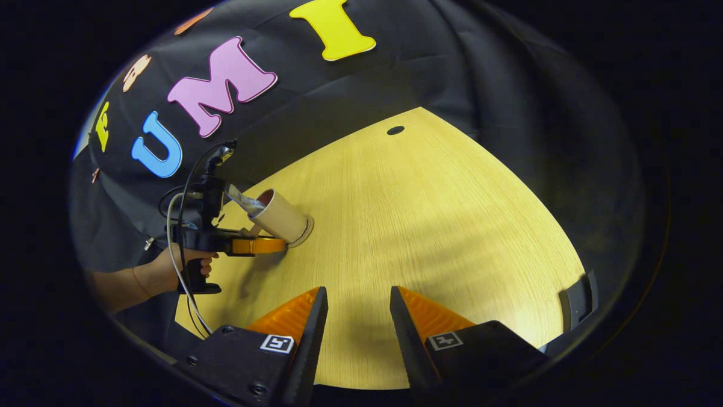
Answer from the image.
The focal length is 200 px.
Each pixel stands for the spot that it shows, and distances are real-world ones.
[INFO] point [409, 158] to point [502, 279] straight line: 0.319 m.
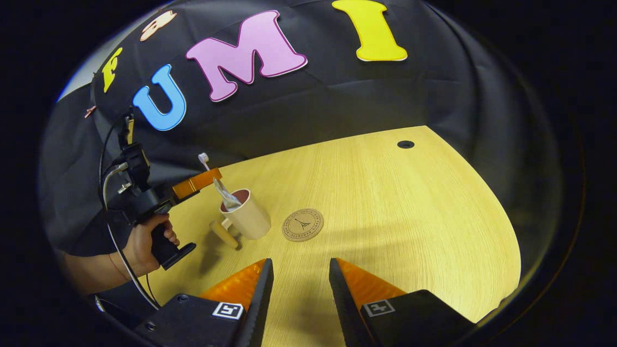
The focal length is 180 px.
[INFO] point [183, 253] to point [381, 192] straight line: 0.401 m.
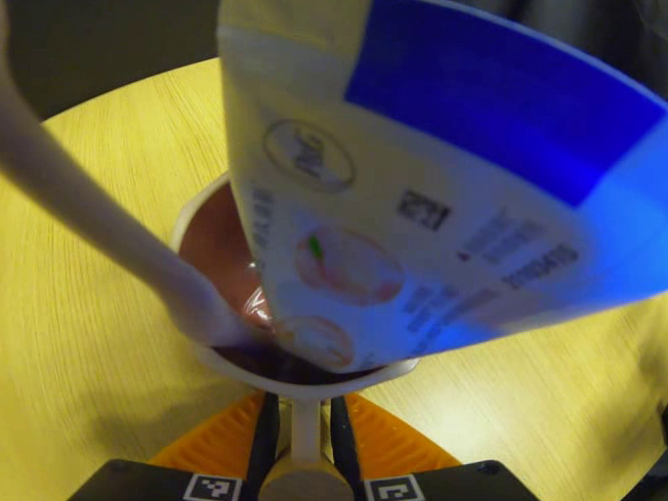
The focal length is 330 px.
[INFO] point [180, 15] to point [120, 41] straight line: 0.075 m.
